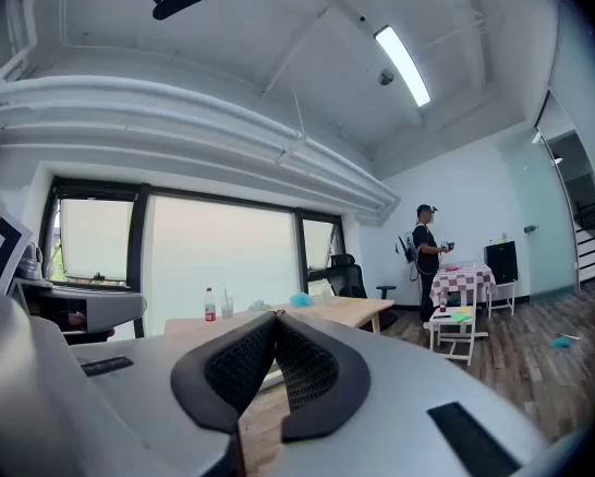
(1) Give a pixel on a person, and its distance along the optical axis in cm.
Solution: 426,250, 186 cm
